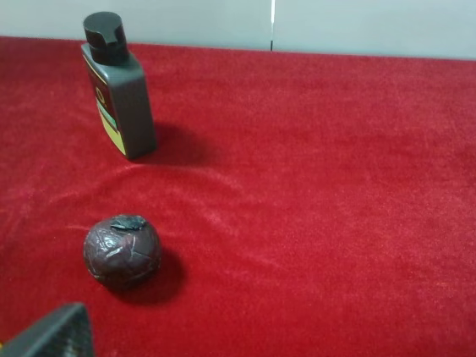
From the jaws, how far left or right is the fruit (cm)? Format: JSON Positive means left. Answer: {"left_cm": 11.3}
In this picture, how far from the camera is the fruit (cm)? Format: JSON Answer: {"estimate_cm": 38.5}
